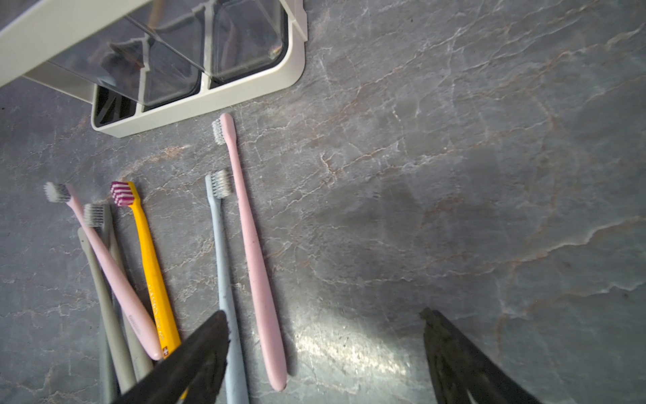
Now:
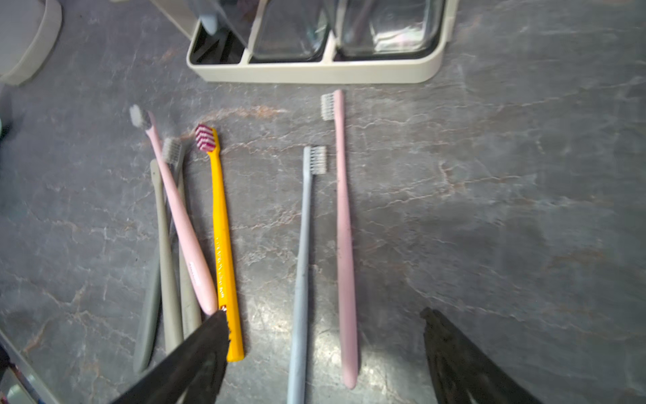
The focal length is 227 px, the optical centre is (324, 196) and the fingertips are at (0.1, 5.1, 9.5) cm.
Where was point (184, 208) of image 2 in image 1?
[119, 264]
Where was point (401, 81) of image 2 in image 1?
[276, 89]
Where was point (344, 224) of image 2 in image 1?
[250, 238]
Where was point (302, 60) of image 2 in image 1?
[185, 96]
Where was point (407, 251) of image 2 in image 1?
[310, 245]
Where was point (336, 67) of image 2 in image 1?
[214, 94]
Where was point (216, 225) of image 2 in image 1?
[147, 273]
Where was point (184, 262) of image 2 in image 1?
[125, 316]
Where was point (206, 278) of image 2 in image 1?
[148, 326]
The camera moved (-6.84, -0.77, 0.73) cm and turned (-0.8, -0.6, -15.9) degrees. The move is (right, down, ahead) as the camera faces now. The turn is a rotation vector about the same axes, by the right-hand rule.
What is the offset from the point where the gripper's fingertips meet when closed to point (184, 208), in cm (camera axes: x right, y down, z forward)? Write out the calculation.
Match in image 1: (119, 264)
Lens distortion: small
Corrected for the turn = (119, 264) rotated by (0.8, 0.6, 15.9) degrees = (114, 202)
Shift in x = 114 - 184 = -70 px
Pixels from centre = 114 - 324 = -210 px
Depth = (focal length × move right - pixels from centre × move ahead) / shift = (227 × (-6.84) - (-210) × 0.73) / (-70) = (-1552.68 - (-153.3)) / (-70) = -1399.38 / (-70) = 20.0 cm
Right of the camera = (x - centre x) × depth / focal length = (184 - 324) × 20.0 / 227 = -12.3 cm
Down from the camera = (y - centre y) × depth / focal length = (208 - 196) × 20.0 / 227 = 1.1 cm
Offset = (right, down, depth) - fingertips = (-12.3, 1.1, 20.0) - (0.1, 5.1, 9.5) = (-12.4, -4.0, 10.5) cm
Between the fingers? no
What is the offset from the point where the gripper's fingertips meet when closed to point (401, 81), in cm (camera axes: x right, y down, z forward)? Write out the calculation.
Match in image 1: (276, 89)
Lens distortion: small
Corrected for the turn = (276, 89) rotated by (0.8, 0.6, 15.9) degrees = (310, 76)
Shift in x = 310 - 401 = -91 px
Pixels from centre = 310 - 324 = -14 px
Depth = (focal length × move right - pixels from centre × move ahead) / shift = (227 × (-6.84) - (-14) × 0.73) / (-91) = (-1552.68 - (-10.22)) / (-91) = -1542.46 / (-91) = 17.0 cm
Right of the camera ≈ 5.8 cm
Down from the camera ≈ -7.9 cm
Offset = (right, down, depth) - fingertips = (5.8, -7.9, 17.0) - (0.1, 5.1, 9.5) = (5.7, -13.0, 7.5) cm
Between the fingers? no
